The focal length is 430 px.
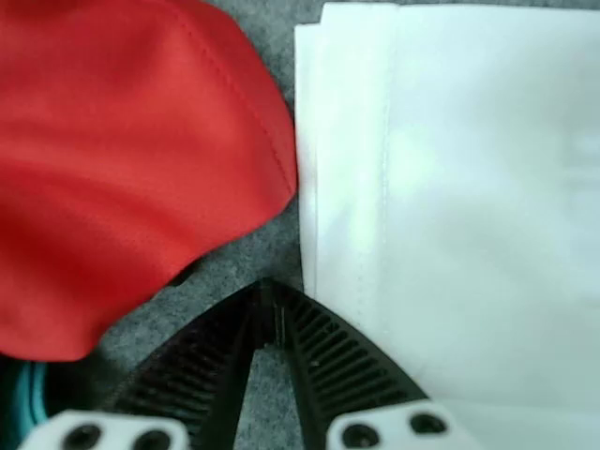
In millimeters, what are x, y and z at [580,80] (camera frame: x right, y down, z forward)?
(77, -37, 112)

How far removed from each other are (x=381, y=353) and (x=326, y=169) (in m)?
0.051

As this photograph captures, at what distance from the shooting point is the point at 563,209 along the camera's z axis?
4.53 inches

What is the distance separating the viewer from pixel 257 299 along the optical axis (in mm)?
113

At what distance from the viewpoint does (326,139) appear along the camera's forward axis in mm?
118

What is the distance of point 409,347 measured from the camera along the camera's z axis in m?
0.121

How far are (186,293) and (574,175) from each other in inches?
4.40

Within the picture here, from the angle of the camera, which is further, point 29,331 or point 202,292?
point 202,292

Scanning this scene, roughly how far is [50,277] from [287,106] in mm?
72

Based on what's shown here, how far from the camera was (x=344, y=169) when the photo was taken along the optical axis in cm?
11.8

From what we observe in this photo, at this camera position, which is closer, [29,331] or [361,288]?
[29,331]

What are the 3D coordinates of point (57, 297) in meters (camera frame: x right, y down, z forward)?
(-0.047, 0.015, 0.087)

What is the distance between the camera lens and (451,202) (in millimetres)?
117

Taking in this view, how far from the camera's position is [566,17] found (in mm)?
111

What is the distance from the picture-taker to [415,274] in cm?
12.0

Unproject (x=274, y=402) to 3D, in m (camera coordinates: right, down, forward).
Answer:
(-0.005, 0.053, 0.124)

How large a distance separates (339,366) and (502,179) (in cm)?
6.7

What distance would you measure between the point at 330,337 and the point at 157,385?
39 millimetres

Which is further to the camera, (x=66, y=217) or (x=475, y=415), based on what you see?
(x=475, y=415)

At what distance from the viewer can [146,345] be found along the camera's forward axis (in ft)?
0.414

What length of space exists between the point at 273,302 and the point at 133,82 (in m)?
0.064
